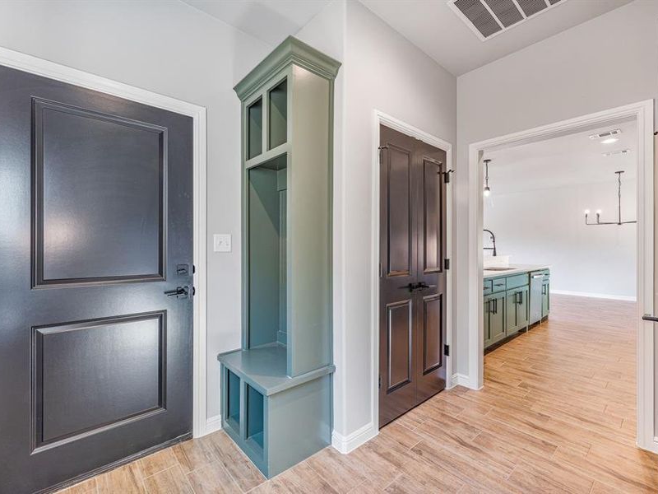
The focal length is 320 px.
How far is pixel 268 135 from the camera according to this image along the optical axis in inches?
78.2

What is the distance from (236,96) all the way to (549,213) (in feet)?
30.0

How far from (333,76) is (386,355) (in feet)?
6.23

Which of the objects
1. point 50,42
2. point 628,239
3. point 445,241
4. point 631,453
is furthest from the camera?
point 628,239

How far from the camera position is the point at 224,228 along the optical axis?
85.3 inches

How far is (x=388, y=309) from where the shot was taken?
7.56 feet

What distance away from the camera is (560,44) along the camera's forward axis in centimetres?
243

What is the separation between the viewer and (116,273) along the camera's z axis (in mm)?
1721

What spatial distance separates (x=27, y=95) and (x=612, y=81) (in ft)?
11.3

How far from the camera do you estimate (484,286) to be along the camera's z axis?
348 cm

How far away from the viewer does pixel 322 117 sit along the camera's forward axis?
1.96 metres

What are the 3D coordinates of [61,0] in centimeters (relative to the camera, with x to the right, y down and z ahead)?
(-137, -126, 156)

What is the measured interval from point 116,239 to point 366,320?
1.58m

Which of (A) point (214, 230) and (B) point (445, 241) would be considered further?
(B) point (445, 241)

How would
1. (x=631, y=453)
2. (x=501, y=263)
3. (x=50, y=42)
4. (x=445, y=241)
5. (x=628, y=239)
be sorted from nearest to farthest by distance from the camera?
1. (x=50, y=42)
2. (x=631, y=453)
3. (x=445, y=241)
4. (x=501, y=263)
5. (x=628, y=239)

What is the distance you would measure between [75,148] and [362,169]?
5.29 ft

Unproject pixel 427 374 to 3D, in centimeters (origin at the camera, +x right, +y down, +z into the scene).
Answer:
(80, 104, 265)

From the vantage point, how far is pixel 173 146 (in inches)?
75.5

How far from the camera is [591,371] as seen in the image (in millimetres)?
3329

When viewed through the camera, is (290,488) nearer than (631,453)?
Yes

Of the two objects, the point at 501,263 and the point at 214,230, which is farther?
the point at 501,263

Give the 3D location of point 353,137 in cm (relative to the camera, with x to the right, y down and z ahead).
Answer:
(15, -69, 202)

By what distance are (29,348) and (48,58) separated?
1442 millimetres
